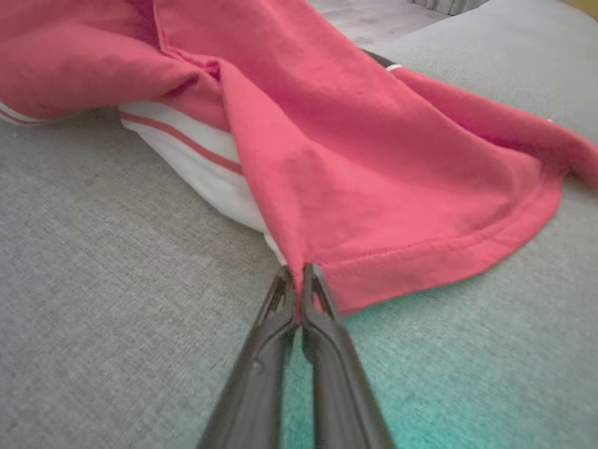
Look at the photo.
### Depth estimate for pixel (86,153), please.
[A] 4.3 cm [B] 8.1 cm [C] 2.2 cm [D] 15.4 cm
[D]

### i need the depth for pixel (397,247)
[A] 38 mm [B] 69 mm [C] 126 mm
[C]

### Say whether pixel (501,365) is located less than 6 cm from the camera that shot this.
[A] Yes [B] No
[B]

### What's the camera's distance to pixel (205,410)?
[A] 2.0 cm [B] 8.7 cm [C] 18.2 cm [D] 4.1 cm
[B]

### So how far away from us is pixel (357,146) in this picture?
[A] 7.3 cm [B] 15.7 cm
[B]

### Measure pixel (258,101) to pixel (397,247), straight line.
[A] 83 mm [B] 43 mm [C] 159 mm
[A]

